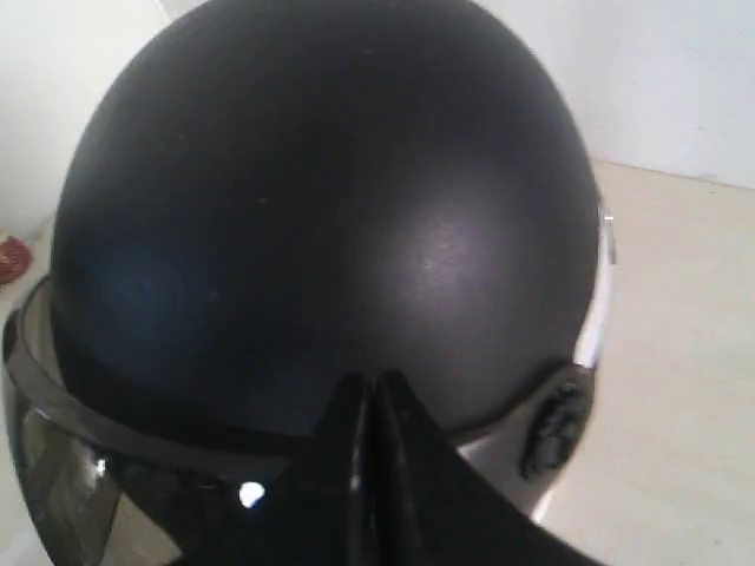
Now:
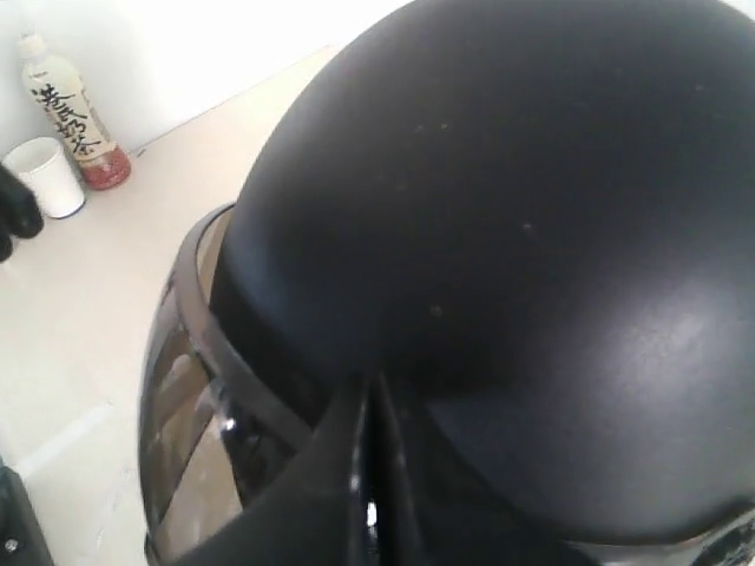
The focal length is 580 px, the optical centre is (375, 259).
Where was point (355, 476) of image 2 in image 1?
on the gripper
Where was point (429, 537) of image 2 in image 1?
on the gripper
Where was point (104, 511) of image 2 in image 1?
out of view
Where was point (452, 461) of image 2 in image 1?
on the gripper
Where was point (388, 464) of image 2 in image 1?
on the gripper
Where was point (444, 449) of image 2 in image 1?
on the gripper
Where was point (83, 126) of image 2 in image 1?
out of view
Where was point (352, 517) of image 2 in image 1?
on the gripper
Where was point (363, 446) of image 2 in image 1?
on the gripper
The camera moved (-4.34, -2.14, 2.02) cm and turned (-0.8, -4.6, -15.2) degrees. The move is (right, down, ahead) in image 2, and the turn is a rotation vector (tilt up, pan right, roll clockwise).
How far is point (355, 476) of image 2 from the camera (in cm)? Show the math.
Same point in image 1: it moves with the camera, so can't triangulate
Estimated depth ≈ 7.8 cm
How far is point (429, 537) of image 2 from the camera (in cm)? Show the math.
Same point in image 1: it moves with the camera, so can't triangulate
Estimated depth ≈ 6.3 cm
